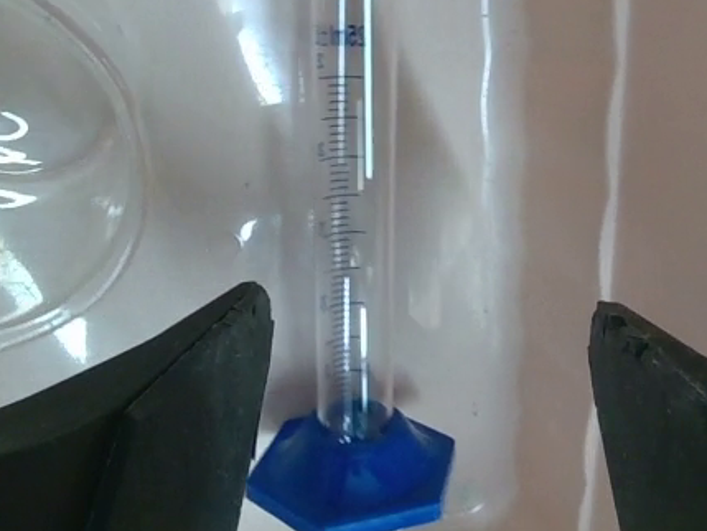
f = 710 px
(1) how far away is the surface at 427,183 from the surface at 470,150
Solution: 0.6 inches.
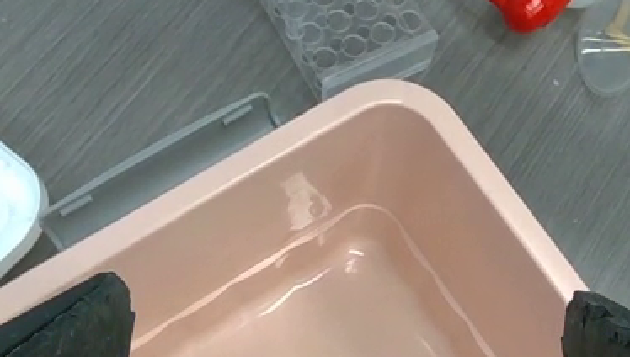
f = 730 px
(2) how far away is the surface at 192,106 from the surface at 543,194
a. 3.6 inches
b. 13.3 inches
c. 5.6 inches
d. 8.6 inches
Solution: d
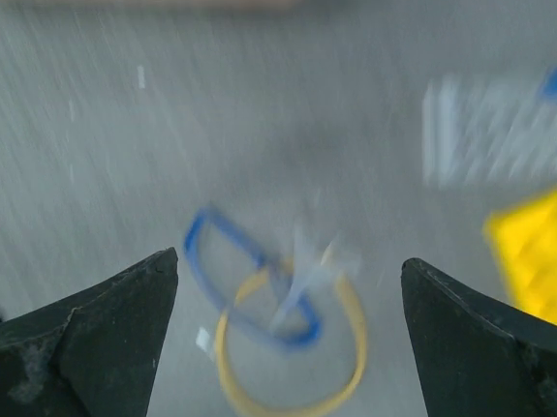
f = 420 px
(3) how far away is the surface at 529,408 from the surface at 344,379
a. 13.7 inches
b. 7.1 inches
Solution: a
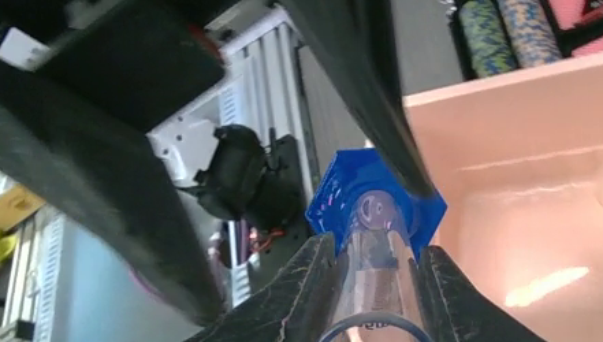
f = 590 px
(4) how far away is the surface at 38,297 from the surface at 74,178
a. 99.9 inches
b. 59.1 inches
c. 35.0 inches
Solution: c
